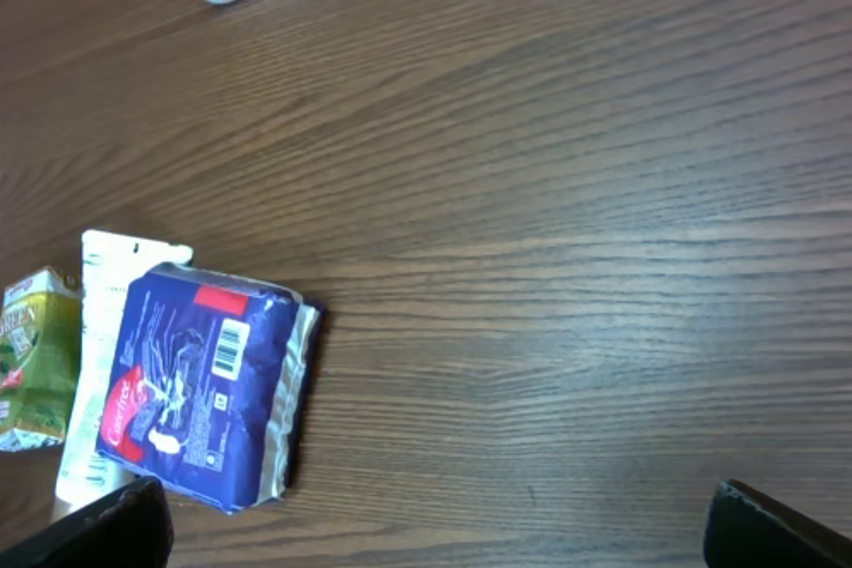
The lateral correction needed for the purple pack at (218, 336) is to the left.
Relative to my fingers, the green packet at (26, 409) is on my left.
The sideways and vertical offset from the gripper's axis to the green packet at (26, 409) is 0.287 m to the left and 0.155 m down.
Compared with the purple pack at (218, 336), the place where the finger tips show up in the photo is lower.
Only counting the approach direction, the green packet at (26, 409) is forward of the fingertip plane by 0.246 m.
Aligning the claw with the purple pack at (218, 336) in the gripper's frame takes 0.127 m to the left and 0.078 m down.
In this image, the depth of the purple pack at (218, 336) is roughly 0.320 m.
